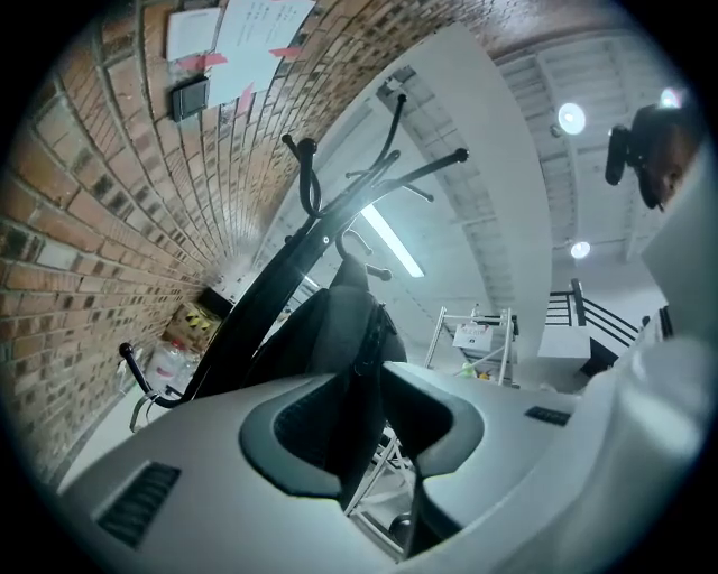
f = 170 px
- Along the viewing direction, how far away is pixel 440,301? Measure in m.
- 2.946 m.
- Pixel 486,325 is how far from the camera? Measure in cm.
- 112.9 cm.
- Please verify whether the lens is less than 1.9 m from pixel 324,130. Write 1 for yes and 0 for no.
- 1
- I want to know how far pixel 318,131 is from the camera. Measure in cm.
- 90.1 cm.
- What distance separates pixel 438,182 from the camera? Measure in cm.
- 135.0 cm.
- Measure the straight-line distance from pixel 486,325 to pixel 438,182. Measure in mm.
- 1320 mm.
